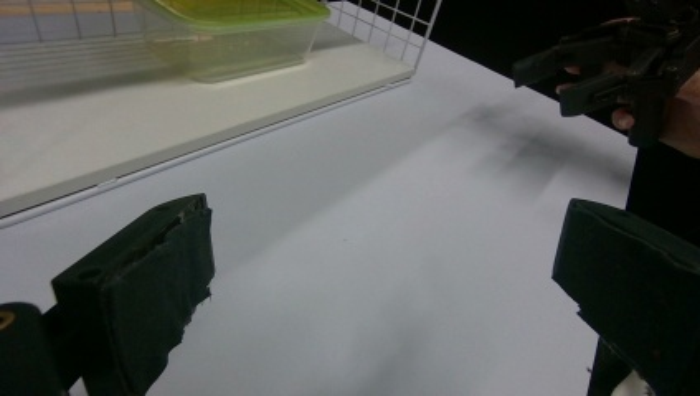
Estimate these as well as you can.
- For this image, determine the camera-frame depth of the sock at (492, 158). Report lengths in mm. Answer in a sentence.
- I don't see any sock in this image.
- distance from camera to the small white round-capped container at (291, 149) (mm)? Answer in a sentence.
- This photo doesn't show any small white round-capped container.
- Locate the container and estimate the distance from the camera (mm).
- (240, 37), 272 millimetres
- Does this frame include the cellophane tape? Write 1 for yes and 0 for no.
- 0
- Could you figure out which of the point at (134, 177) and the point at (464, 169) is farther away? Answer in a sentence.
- The point at (464, 169) is more distant.
